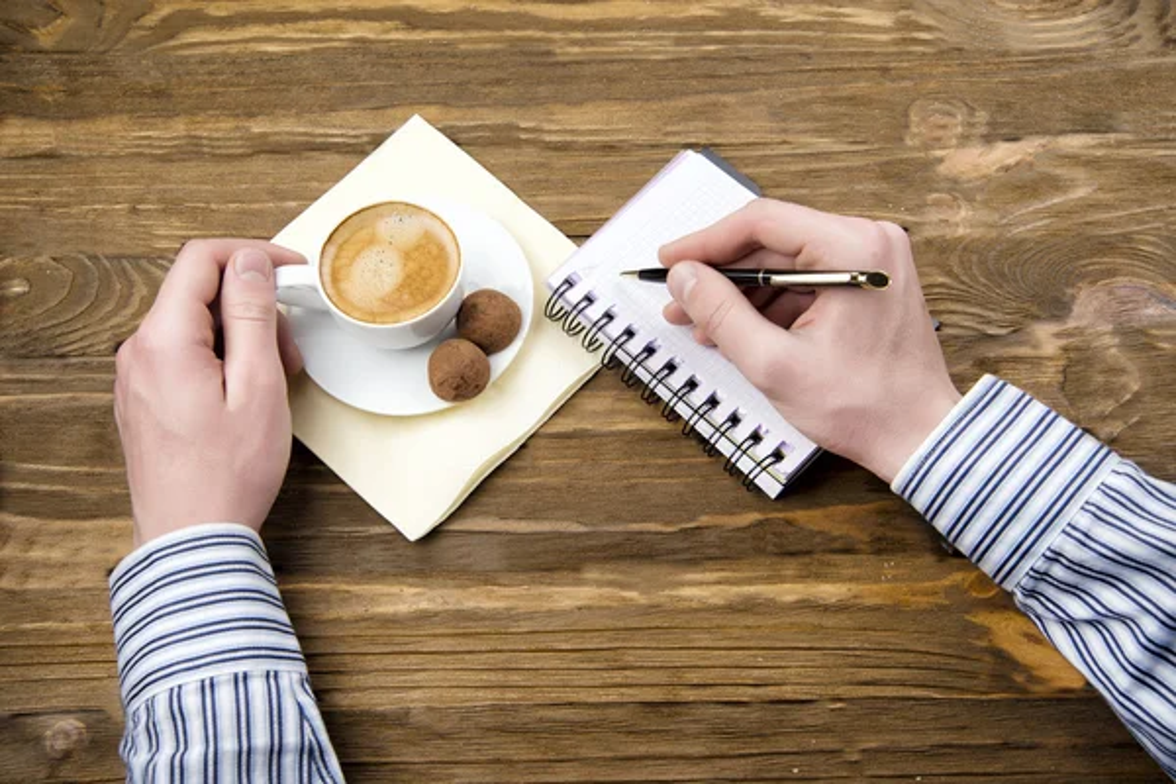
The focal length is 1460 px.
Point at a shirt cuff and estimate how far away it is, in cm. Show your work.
Location: (1002, 477)
Edges: (916, 508), (1098, 441)
Size in the image = √((1098 - 916)² + (508 - 441)²) = 194 px
Real size ≈ 9.3 cm
Distance from the camera = focal length × real size / size in the image = 1460 × 9.3 / 194 = 70.0 cm
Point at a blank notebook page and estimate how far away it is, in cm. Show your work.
Location: (663, 340)
Edges: (628, 206), (769, 492)
Size in the image = √((769 - 628)² + (492 - 206)²) = 319 px
Real size ≈ 17.1 cm
Distance from the camera = focal length × real size / size in the image = 1460 × 17.1 / 319 = 78.3 cm
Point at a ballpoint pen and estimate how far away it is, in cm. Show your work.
Location: (779, 277)
Edges: (622, 273), (888, 281)
Size in the image = √((888 - 622)² + (281 - 273)²) = 266 px
Real size ≈ 12.9 cm
Distance from the camera = focal length × real size / size in the image = 1460 × 12.9 / 266 = 70.8 cm
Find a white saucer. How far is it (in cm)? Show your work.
Location: (412, 365)
Edges: (328, 392), (520, 247)
Size in the image = √((520 - 328)² + (392 - 247)²) = 241 px
Real size ≈ 12.9 cm
Distance from the camera = focal length × real size / size in the image = 1460 × 12.9 / 241 = 78.1 cm
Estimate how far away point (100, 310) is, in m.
0.802
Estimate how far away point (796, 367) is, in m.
0.704
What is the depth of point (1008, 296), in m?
0.797
